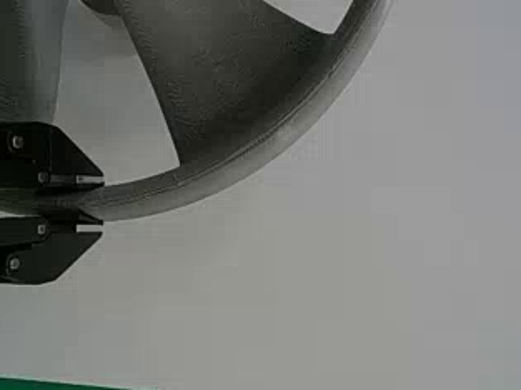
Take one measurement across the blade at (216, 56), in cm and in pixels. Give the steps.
Real span ~ 6.9 cm
Edge pixels: (154, 83), (298, 22)
Apparent span = sqrt((298 - 154)**2 + (83 - 22)**2) = 156 px
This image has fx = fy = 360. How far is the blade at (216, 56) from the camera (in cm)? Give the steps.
Distance from the camera = focal length * real span / apparent span = 360 * 6.9 / 156 = 15.9 cm
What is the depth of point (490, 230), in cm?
27.3
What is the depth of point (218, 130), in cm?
15.6
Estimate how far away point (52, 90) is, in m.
0.18
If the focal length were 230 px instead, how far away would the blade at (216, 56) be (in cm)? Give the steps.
Distance from the camera = focal length * real span / apparent span = 230 * 6.9 / 156 = 10.2 cm
